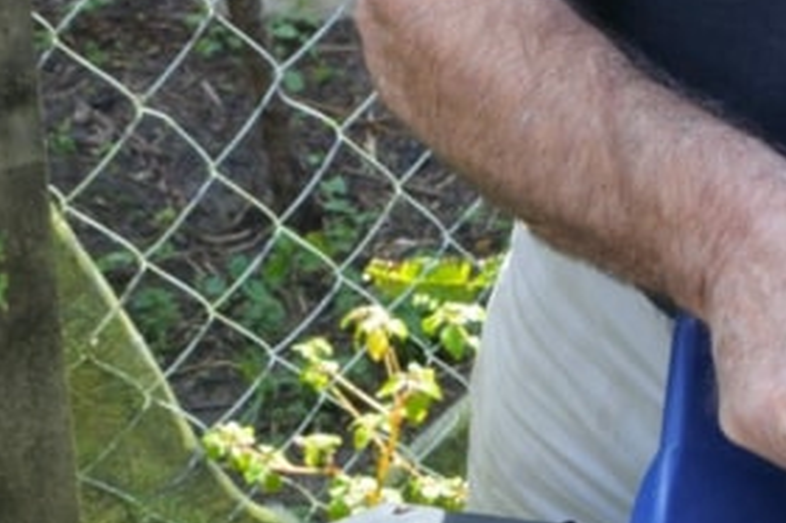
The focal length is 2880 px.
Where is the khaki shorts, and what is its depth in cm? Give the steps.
Pixel: (566, 392)
Edge pixels: (560, 518), (569, 258)
Size in pixels = √((569 - 560)² + (518 - 258)²) = 260 px
True size ≈ 14.8 cm
Depth = focal length · true size / size in pixels = 2880 · 14.8 / 260 = 163.9 cm
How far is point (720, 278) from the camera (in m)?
1.211
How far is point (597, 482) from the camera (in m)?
1.649
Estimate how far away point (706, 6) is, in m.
1.342
